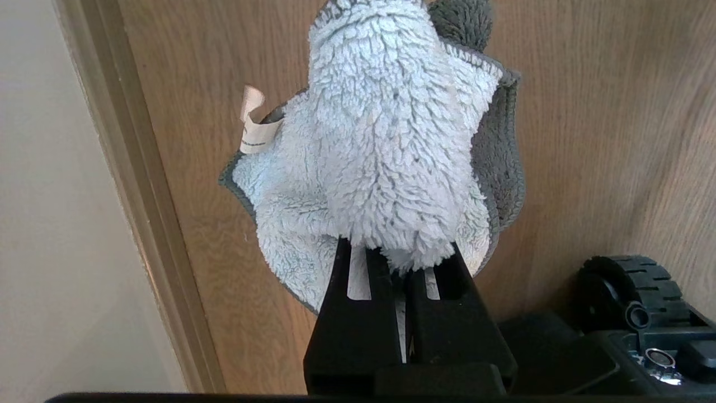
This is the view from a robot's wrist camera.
Find the distance between pixel [165, 42] and the camera. (in meters) Return JSON.

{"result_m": 0.403}

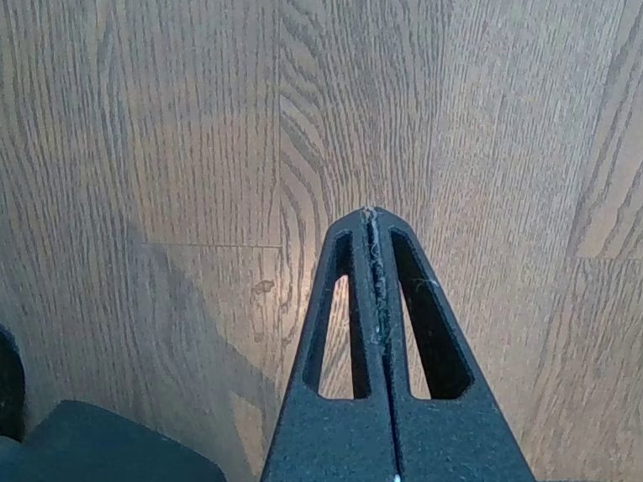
Find the distance between pixel [480, 243] and the camera. (in meters) Return JSON.

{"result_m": 0.462}

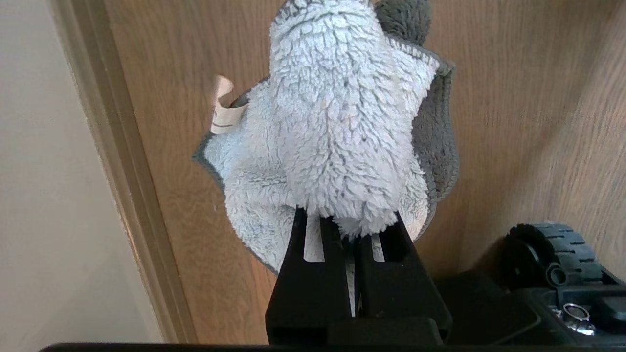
Find the distance between pixel [151, 253] and the camera. (in meters) Return JSON.

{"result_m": 0.481}

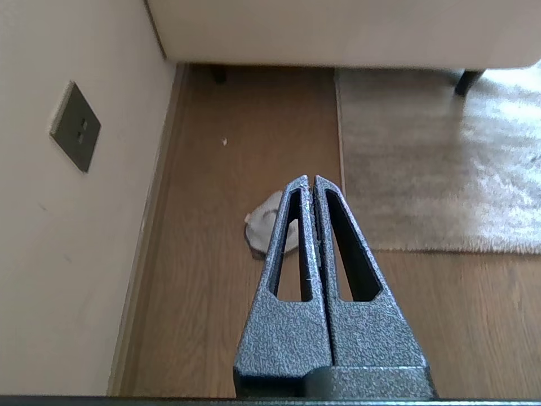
Find the distance between pixel [116, 386] and the camera. (in meters) Return JSON.

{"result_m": 0.593}

